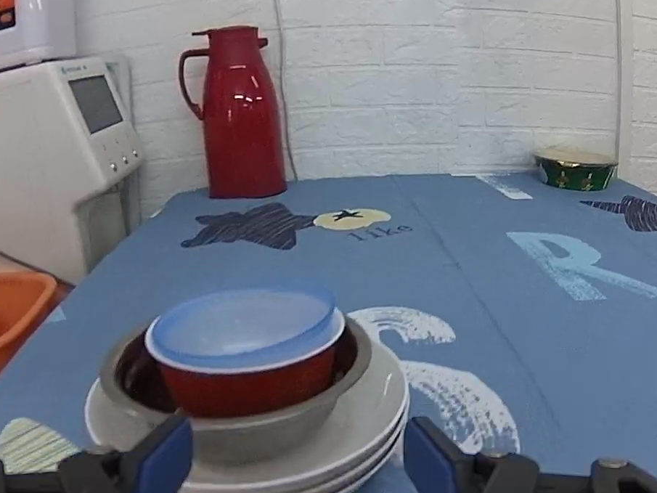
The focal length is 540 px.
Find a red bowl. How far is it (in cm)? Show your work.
Pixel: (202, 394)
Edge pixels: (169, 393), (332, 373)
Size in the image = √((332 − 169)² + (393 − 373)²) = 164 px
Physical size ≈ 8.1 cm
Depth = focal length × physical size / size in the image = 540 × 8.1 / 164 = 26.7 cm
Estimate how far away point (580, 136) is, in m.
0.947
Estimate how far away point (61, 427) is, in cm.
33.5
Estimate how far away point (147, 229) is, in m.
0.758
